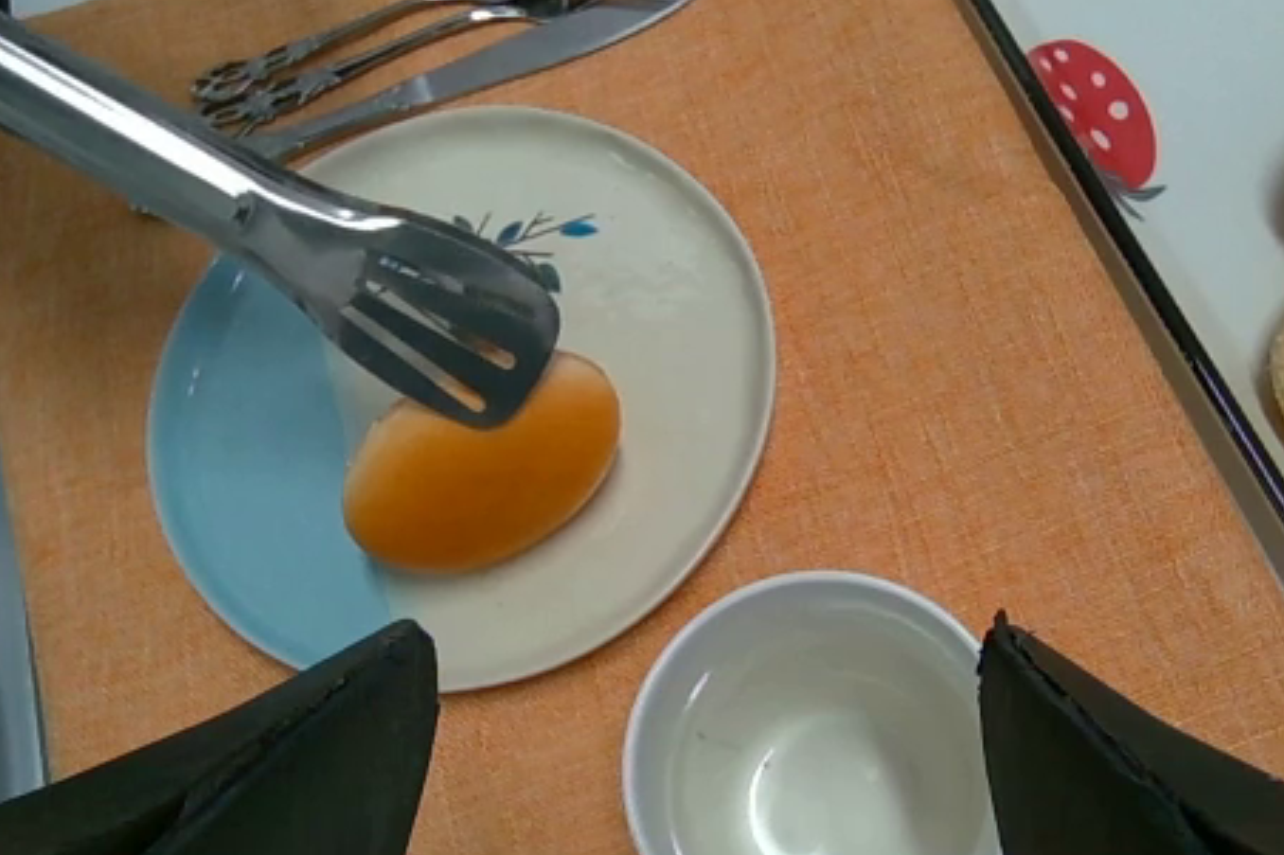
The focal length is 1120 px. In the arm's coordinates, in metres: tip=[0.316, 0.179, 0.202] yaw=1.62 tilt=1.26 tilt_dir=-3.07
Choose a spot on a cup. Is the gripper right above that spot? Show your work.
Cup: pixel (799, 768)
Where the gripper would land: (777, 812)
Gap right in the picture ~ 0.007 m
Gap up in the picture ~ 0.013 m
Picture right, in the arm's axes = (cos(yaw), sin(yaw)) = (cos(1.62), sin(1.62)) = (-0.049, 0.999)
Picture up, in the arm's axes = (-sin(yaw), cos(yaw)) = (-0.999, -0.049)
Move = gap right * picture right + gap up * picture up = 0.007 * (-0.049, 0.999) + 0.013 * (-0.999, -0.049) = (-0.013, 0.006) m
Target = tip + move = (0.316, 0.179) + (-0.013, 0.006) = (0.303, 0.185) m
Distance to move = sqrt((-0.013)**2 + 0.006**2) = 0.014 m
Lined up (within 0.02 m)? 0.014 < 0.02, so yes
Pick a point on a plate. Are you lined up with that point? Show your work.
Plate: pixel (257, 424)
Where the gripper would land: (777, 812)
Gap right in the picture ~ -0.173 m
Gap up in the picture ~ 0.127 m
Picture right, in the arm's axes = (cos(yaw), sin(yaw)) = (cos(1.62), sin(1.62)) = (-0.049, 0.999)
Picture up, in the arm's axes = (-sin(yaw), cos(yaw)) = (-0.999, -0.049)
Move = gap right * picture right + gap up * picture up = -0.173 * (-0.049, 0.999) + 0.127 * (-0.999, -0.049) = (-0.118, -0.179) m
Target = tip + move = (0.316, 0.179) + (-0.118, -0.179) = (0.198, 0.000) m
Distance to move = sqrt((-0.118)**2 + (-0.179)**2) = 0.214 m
Lined up (within 0.02 m)? 0.214 >= 0.02, so no
